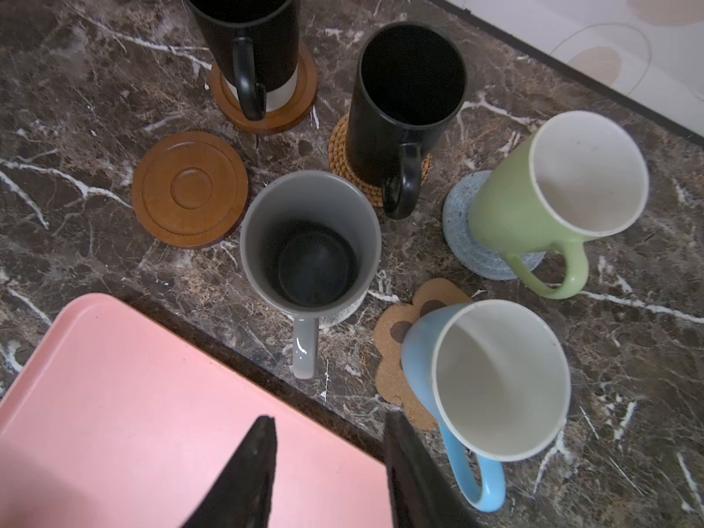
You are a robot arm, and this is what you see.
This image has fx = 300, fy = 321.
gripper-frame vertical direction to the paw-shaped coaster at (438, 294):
Down
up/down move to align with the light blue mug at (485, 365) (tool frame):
10 cm down
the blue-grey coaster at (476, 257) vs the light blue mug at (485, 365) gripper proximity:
The light blue mug
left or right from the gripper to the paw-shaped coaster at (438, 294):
Right
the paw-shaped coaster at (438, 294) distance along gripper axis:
18 cm
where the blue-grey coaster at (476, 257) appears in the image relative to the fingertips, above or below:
Above
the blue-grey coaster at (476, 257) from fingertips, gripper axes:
15 cm to the right / 4 cm down / 20 cm forward
